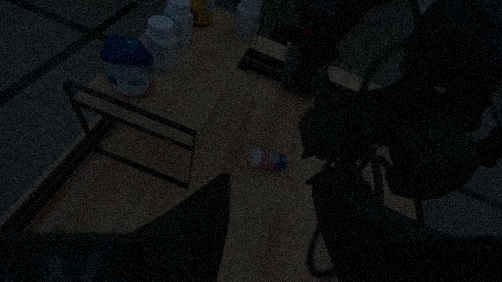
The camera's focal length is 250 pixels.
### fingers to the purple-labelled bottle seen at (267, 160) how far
44.2 centimeters

